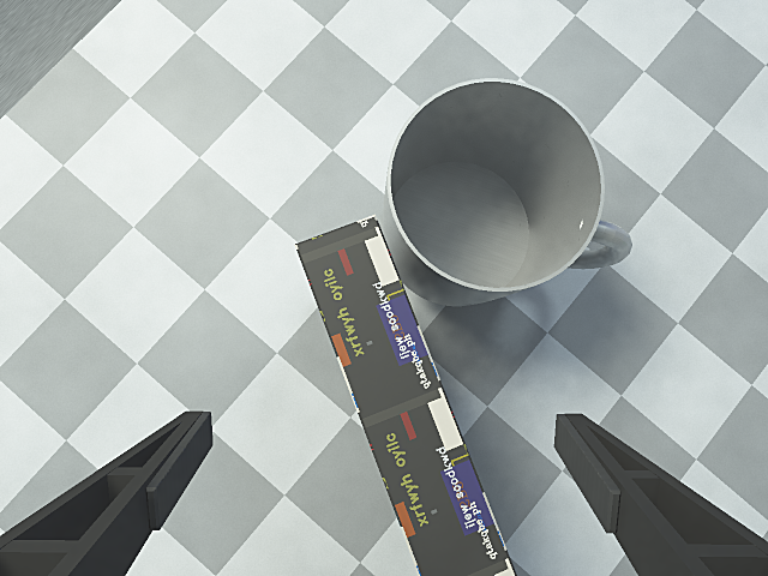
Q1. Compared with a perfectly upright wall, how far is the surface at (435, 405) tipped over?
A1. 90 deg

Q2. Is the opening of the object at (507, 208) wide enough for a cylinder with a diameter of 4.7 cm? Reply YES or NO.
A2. YES

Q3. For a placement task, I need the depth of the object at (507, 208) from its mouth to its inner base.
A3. 9.1 cm

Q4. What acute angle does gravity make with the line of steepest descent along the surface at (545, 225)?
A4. 2 deg

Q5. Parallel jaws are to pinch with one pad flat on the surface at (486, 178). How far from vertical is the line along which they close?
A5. 1 deg

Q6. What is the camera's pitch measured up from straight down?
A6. 7 deg

